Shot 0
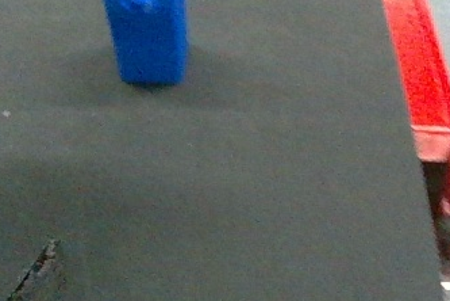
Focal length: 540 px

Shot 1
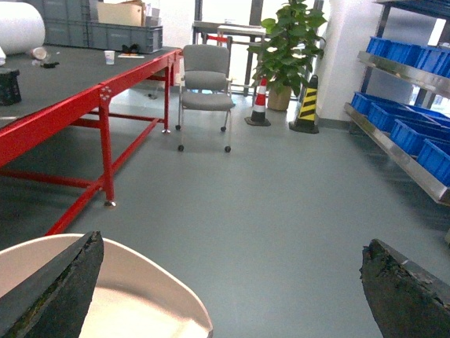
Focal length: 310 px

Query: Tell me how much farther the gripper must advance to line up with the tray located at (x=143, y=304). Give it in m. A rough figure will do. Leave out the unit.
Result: 0.11
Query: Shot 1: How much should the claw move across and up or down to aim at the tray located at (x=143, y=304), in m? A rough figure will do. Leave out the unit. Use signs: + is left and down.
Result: (0.06, 0.18)
